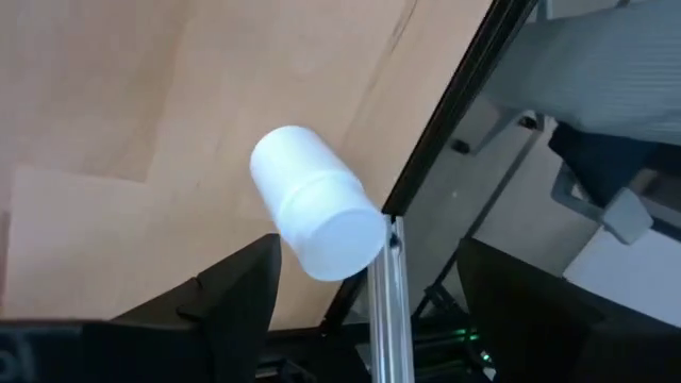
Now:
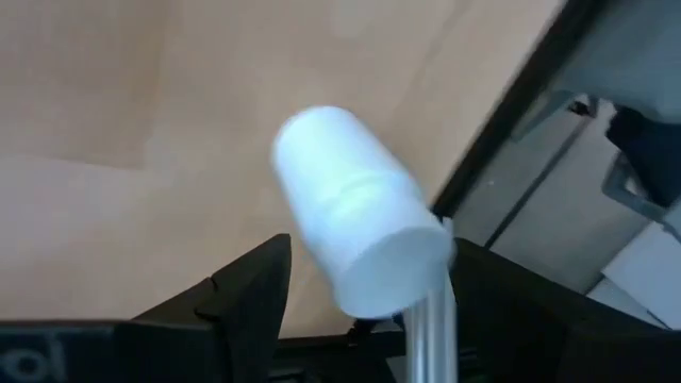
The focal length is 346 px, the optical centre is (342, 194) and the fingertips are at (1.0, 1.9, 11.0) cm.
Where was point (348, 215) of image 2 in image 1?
[306, 204]
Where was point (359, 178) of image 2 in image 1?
[315, 176]
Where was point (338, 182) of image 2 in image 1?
[300, 180]
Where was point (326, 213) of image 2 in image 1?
[290, 204]
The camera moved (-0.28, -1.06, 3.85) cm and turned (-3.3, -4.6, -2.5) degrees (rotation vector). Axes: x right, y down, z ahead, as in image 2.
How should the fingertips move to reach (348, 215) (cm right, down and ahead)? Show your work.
In image 1: (306, 204)
Lens distortion: small
With the camera's turn undone = (306, 204) rotated by (3.3, 4.6, 2.5) degrees = (334, 183)
Disparity in y = 183 - 215 = -32 px
Pixels from centre = 183 - 194 = -11 px
Depth = (focal length * move down - pixels from centre * move ahead) / disparity = (346 * (-1.06) - (-11) * 3.85) / (-32) = (-366.76 - (-42.35)) / (-32) = -324.41 / (-32) = 10.1 cm
Right of the camera = (x - centre x) * depth / focal length = (348 - 342) * 10.1 / 346 = 0.2 cm
Down from the camera = (y - centre y) * depth / focal length = (215 - 194) * 10.1 / 346 = 0.6 cm
From the fingertips = (right, down, depth) - fingertips = (0.2, 0.6, 10.1) - (1.0, 1.9, 11.0) = (-0.8, -1.3, -0.9) cm
Is that point where the fingertips would close? maybe
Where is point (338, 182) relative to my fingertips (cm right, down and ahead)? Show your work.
In image 1: (300, 180)
Lens distortion: small
With the camera's turn undone = (300, 180) rotated by (3.3, 4.6, 2.5) degrees = (329, 159)
Disparity in y = 159 - 182 = -23 px
Pixels from centre = 159 - 194 = -35 px
Depth = (focal length * move down - pixels from centre * move ahead) / disparity = (346 * (-1.06) - (-35) * 3.85) / (-23) = (-366.76 - (-134.75)) / (-23) = -232.01 / (-23) = 10.1 cm
Right of the camera = (x - centre x) * depth / focal length = (338 - 342) * 10.1 / 346 = -0.1 cm
Down from the camera = (y - centre y) * depth / focal length = (182 - 194) * 10.1 / 346 = -0.4 cm
From the fingertips = (right, down, depth) - fingertips = (-0.1, -0.4, 10.1) - (1.0, 1.9, 11.0) = (-1.1, -2.3, -0.9) cm
Is that point where the fingertips would close? no
